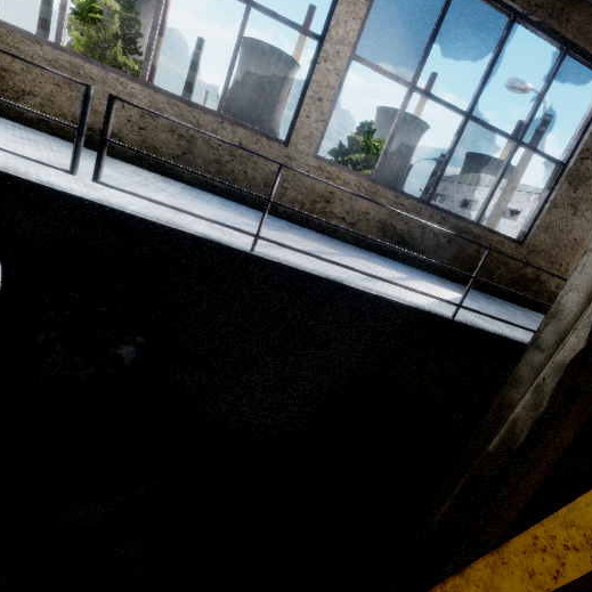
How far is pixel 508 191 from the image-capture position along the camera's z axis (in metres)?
10.2

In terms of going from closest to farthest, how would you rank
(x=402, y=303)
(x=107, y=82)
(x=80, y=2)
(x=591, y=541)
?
(x=591, y=541)
(x=402, y=303)
(x=107, y=82)
(x=80, y=2)

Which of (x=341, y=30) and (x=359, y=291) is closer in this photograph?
(x=359, y=291)

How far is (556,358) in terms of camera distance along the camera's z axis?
2.92 metres

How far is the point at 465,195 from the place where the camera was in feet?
130

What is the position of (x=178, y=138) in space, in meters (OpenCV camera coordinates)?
(-1.46, -1.97, 4.60)

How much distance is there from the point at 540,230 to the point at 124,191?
6005 mm

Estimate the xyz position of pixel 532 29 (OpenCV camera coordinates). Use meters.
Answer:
(3.16, -3.57, 4.75)

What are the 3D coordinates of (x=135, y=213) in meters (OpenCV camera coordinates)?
(-1.09, -0.56, 2.52)

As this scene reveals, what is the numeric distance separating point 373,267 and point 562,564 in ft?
9.51

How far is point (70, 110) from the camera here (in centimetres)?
435

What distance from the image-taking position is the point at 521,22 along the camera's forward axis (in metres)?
4.70

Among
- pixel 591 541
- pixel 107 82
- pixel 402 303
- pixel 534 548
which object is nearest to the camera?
pixel 591 541

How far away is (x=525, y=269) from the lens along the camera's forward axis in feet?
19.4

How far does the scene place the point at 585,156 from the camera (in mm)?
5359

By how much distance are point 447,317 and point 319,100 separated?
3.24 metres

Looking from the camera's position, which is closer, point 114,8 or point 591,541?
point 591,541

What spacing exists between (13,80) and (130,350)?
3395mm

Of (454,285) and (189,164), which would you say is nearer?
(189,164)

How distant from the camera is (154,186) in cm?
381

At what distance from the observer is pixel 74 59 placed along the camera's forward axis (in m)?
4.18

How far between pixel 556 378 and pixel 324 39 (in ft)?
14.7

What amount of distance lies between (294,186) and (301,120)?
32.6 inches
